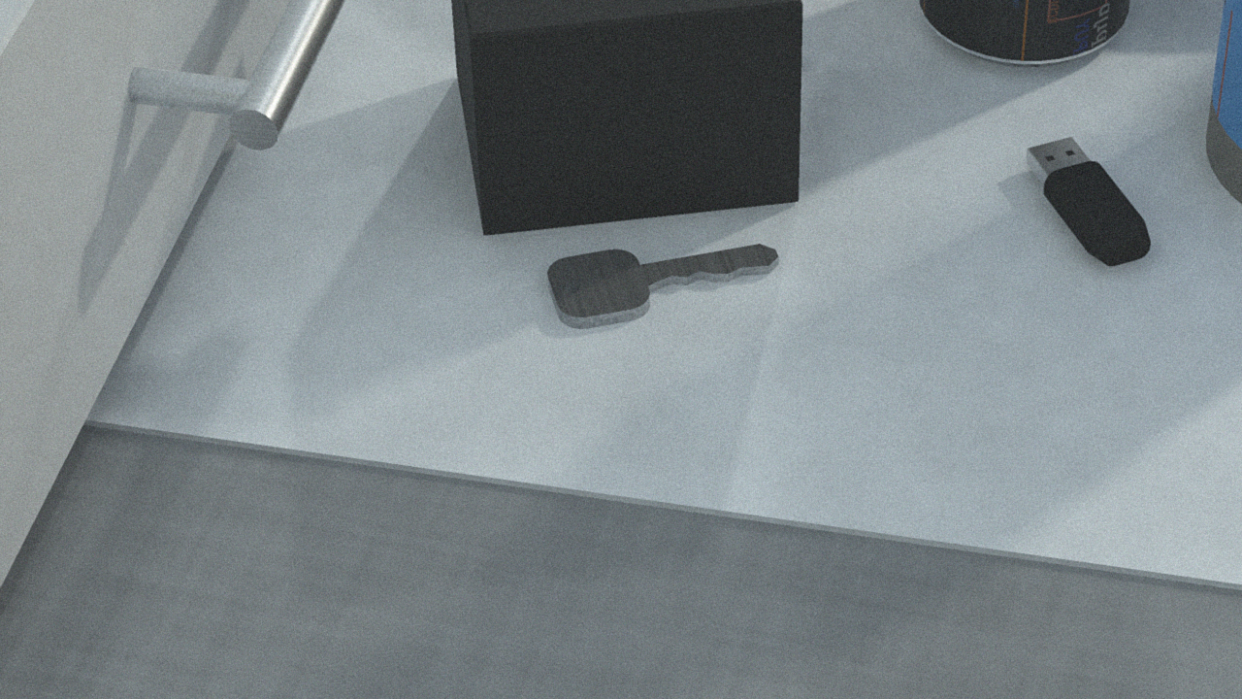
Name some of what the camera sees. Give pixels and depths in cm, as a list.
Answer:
- box [628, 108]: 69.4 cm

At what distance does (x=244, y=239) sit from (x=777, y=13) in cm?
13.8

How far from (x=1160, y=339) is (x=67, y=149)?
0.805ft

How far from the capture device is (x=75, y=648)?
0.624 metres

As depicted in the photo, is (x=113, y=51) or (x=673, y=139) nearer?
(x=113, y=51)

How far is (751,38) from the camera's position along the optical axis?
2.249 feet

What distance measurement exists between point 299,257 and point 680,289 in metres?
0.090

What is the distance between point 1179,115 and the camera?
74.2 centimetres

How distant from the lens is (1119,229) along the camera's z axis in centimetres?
69.8

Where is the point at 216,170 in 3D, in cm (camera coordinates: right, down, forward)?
(-9.8, -4.3, 73.5)

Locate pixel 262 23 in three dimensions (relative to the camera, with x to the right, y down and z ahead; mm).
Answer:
(-87, -79, 737)

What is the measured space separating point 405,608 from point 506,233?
0.119 metres

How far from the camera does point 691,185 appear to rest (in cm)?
71.2

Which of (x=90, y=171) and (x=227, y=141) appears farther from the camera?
(x=227, y=141)

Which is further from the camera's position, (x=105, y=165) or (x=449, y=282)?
(x=449, y=282)

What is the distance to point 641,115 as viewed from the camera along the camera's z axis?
0.696 m

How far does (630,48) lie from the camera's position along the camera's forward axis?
683 mm

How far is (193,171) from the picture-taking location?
70.1cm
